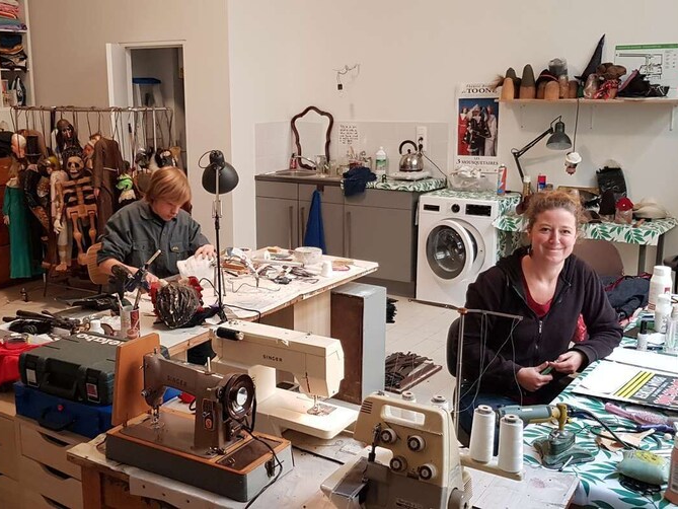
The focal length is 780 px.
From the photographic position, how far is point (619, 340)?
293 cm

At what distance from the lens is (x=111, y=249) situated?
13.0 ft

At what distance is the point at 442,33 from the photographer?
6223 mm

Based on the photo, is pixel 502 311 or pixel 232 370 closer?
pixel 232 370

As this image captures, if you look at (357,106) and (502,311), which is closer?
(502,311)

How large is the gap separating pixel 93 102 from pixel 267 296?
3.89m

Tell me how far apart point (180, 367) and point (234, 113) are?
423 cm

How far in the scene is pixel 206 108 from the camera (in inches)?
239

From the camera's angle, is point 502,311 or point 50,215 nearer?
point 502,311

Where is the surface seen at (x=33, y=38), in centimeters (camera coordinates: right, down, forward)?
(-275, -196, 691)

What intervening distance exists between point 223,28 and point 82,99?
1667mm

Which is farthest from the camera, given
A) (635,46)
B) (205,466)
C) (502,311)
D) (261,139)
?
(261,139)

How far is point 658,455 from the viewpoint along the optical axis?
2003 mm

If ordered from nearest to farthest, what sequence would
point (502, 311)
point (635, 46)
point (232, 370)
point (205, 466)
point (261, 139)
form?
point (205, 466) < point (232, 370) < point (502, 311) < point (635, 46) < point (261, 139)

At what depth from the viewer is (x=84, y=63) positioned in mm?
6638

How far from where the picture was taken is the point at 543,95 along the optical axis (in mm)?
5688

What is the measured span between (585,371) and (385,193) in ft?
11.9

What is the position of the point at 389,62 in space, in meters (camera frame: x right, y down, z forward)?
(0.41, -1.58, 6.50)

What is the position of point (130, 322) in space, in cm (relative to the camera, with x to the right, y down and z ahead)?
(-79, 26, 291)

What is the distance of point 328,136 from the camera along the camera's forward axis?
269 inches

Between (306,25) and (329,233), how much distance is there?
5.99 ft

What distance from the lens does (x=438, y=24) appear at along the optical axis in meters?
6.23

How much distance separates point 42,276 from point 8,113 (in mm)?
1483
